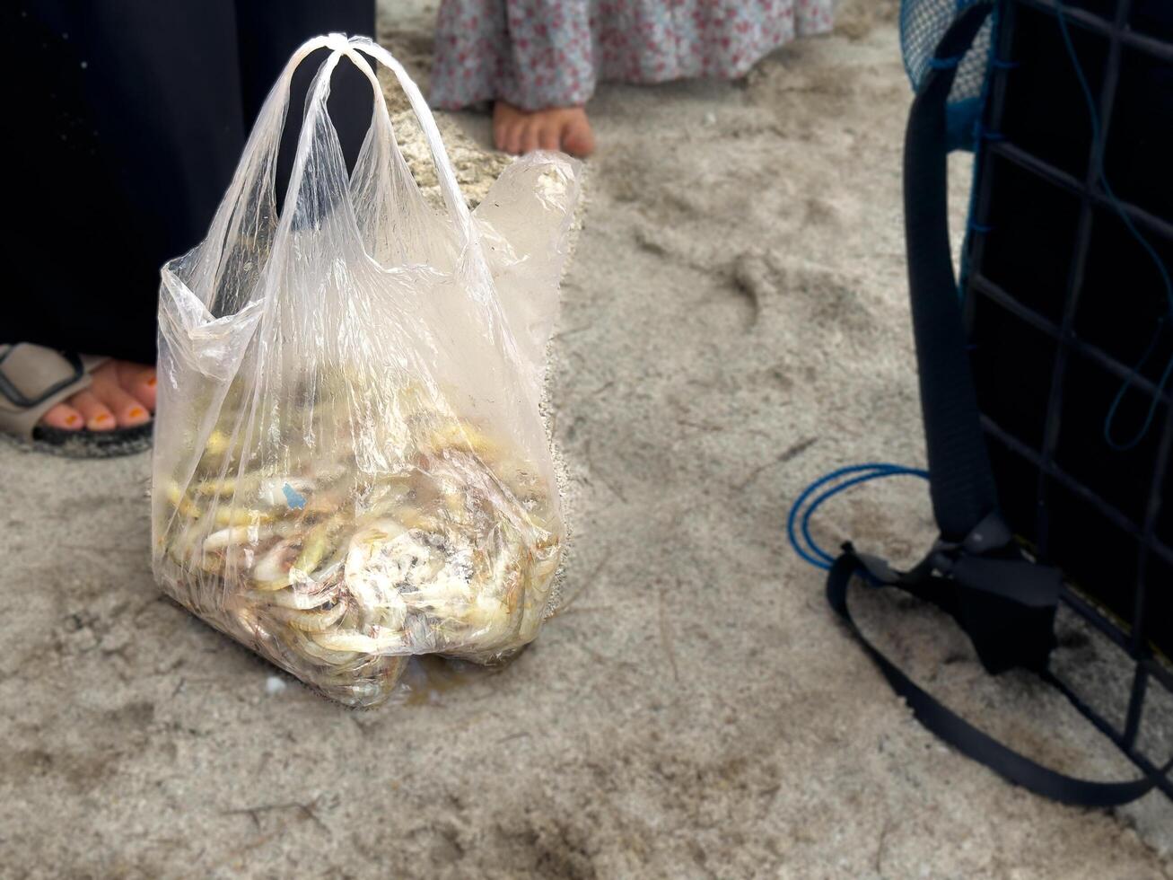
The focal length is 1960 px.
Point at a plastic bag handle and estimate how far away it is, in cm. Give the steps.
Pixel: (380, 114)
Edges: (302, 46), (477, 236)
Size in pixels = sqrt((477 - 302)^2 + (236 - 46)^2) = 258 px
True size ≈ 14.1 cm
Distance from the camera = focal length * true size / size in pixels = 1960 * 14.1 / 258 = 107.1 cm
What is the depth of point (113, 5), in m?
1.261
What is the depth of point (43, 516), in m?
1.338
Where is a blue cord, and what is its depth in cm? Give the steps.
Pixel: (828, 494)
Edges: (790, 541), (883, 462)
Size in pixels = sqrt((883 - 790)^2 + (541 - 462)^2) = 122 px
True size ≈ 8.5 cm
Distance from the camera = focal length * true size / size in pixels = 1960 * 8.5 / 122 = 136.6 cm
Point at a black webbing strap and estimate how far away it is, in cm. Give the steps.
Pixel: (966, 729)
Edges: (827, 600), (1107, 806)
Size in pixels = sqrt((1107 - 827)^2 + (806 - 600)^2) = 348 px
True size ≈ 20.7 cm
Distance from the camera = focal length * true size / size in pixels = 1960 * 20.7 / 348 = 116.6 cm
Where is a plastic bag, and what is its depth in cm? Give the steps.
Pixel: (363, 405)
Edges: (350, 700), (378, 48)
Size in pixels = sqrt((378 - 350)^2 + (700 - 48)^2) = 653 px
True size ≈ 37.8 cm
Distance from the camera = focal length * true size / size in pixels = 1960 * 37.8 / 653 = 113.5 cm
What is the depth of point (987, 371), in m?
1.226
